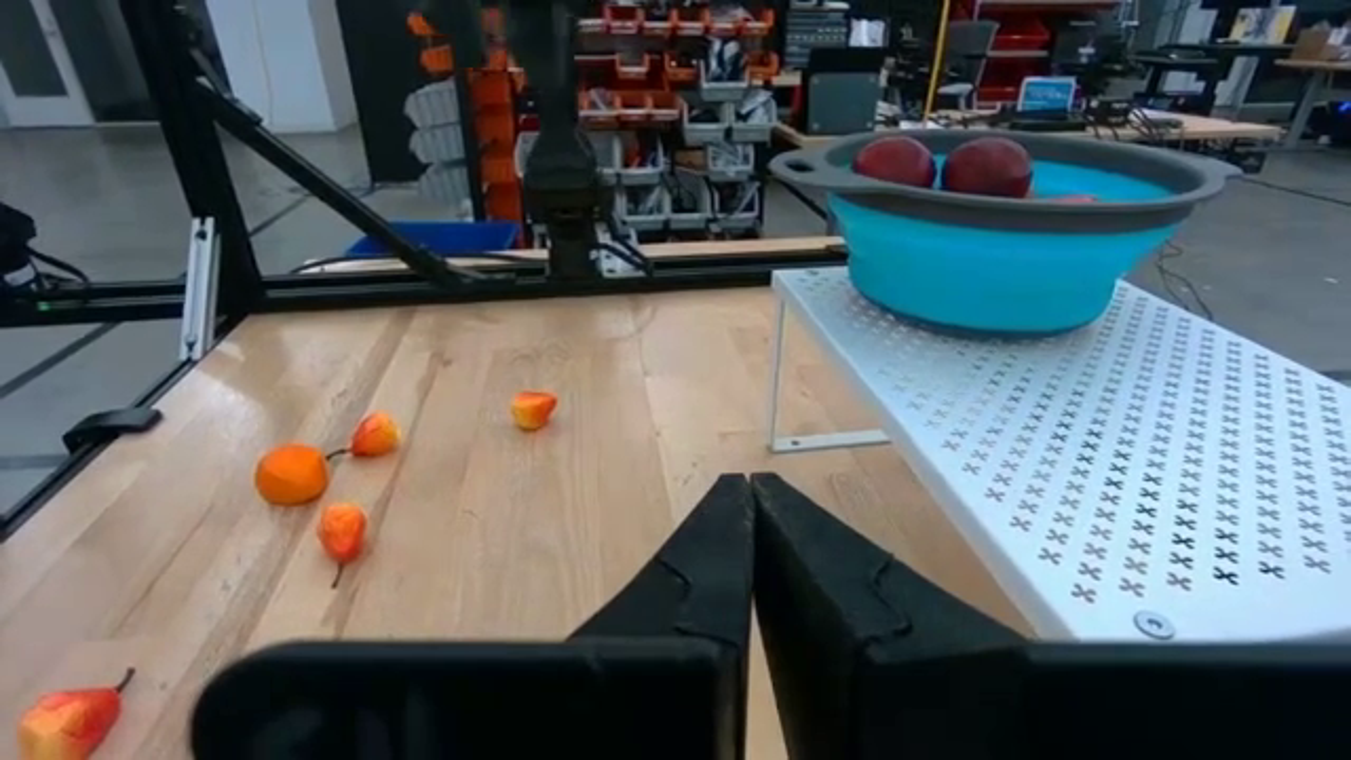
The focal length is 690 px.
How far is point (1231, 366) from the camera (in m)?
0.33
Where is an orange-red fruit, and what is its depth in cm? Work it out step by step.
Pixel: (288, 476)
Edges: (291, 444), (291, 505)
Size in the image = 505 - 444 = 61 px
Real size: about 4.1 cm
Distance = focal length * real size / size in the image = 690 * 4.1 / 61 = 46.4 cm
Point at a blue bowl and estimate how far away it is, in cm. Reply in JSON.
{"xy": [993, 264], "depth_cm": 31.7}
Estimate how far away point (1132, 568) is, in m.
0.21
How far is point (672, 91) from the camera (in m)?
2.32
